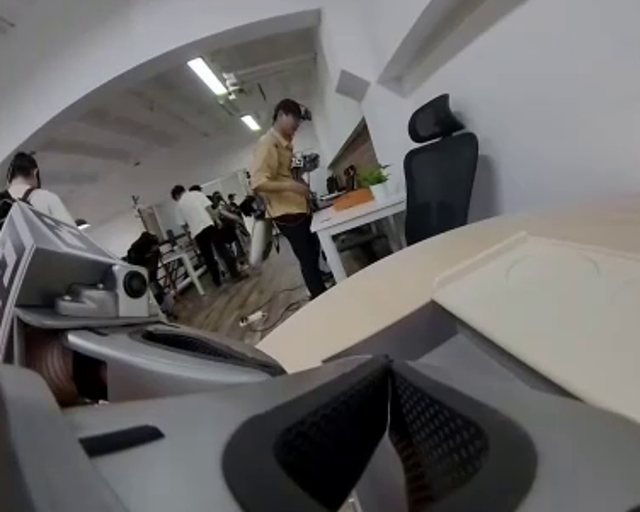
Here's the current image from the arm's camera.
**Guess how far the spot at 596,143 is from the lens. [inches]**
14.5 in.

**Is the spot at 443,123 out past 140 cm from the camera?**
Nope.

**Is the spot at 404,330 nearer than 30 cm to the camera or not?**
Yep.

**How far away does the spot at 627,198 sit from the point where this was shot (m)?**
0.333 m.

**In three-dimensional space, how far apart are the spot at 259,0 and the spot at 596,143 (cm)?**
199.7 cm.

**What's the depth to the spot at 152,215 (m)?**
5.074 m.

